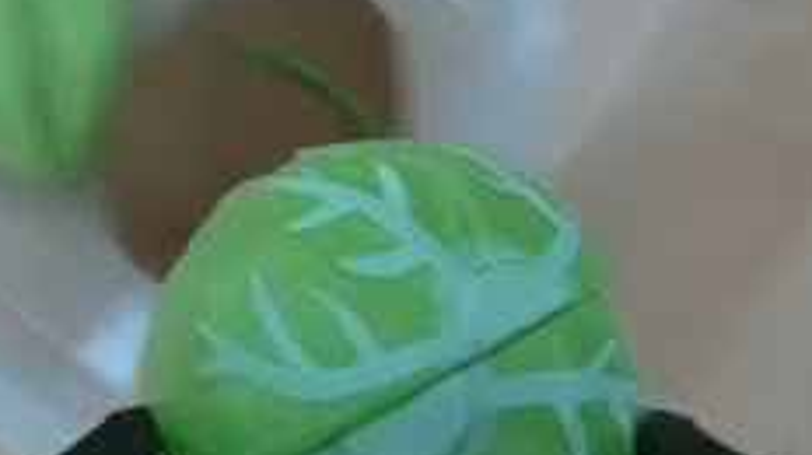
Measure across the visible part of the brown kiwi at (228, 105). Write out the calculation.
True span ≈ 5.8 cm
Edge pixels: (106, 181), (383, 11)
Apparent span = sqrt((383 - 106)^2 + (181 - 11)^2) = 325 px
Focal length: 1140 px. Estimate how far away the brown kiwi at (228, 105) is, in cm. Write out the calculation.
Depth = focal length * true span / apparent span = 1140 * 5.8 / 325 = 20.3 cm
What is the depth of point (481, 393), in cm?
9.4
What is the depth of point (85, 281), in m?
0.23
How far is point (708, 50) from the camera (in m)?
0.25
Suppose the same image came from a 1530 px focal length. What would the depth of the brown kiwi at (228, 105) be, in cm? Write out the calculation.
Depth = focal length * true span / apparent span = 1530 * 5.8 / 325 = 27.3 cm
